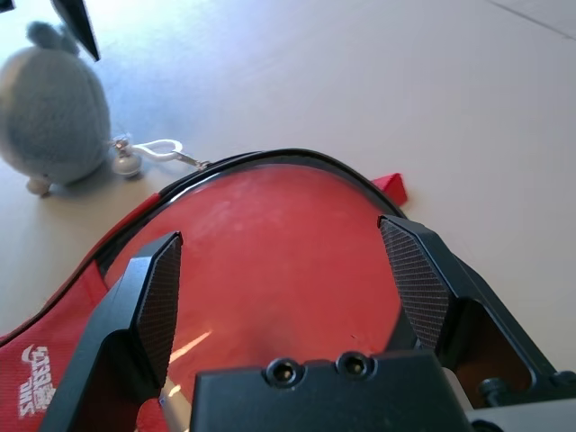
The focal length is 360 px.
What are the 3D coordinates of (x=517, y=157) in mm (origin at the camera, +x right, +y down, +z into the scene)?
(136, -34, 203)

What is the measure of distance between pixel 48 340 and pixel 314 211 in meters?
0.14

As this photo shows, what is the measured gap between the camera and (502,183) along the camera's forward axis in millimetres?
196

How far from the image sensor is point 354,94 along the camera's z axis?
254mm

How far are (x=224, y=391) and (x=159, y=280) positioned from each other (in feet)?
0.17

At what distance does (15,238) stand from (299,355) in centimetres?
19.9

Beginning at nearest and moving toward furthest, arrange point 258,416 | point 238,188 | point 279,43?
1. point 258,416
2. point 238,188
3. point 279,43

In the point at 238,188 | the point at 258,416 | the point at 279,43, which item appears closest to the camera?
the point at 258,416

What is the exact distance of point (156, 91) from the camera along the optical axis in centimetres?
29.4

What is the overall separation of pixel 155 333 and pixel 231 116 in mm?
199

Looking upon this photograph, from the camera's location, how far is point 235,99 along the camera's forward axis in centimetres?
27.3

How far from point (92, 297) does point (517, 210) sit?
0.23 m

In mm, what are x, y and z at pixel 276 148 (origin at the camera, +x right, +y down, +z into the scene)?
(-4, -45, 237)

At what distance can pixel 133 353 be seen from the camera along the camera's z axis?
0.09m

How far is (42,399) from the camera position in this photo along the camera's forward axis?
0.15 metres

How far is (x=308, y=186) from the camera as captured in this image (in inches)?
7.99

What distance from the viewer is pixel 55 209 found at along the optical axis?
0.782 feet

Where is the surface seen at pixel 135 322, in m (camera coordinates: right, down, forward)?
(-0.035, 0.025, 0.083)

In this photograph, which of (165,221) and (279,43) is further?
(279,43)

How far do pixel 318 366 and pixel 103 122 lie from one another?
0.780 ft

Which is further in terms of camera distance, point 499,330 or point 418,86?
point 418,86

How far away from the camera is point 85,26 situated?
0.775 ft

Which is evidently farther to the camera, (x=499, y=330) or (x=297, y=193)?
(x=297, y=193)
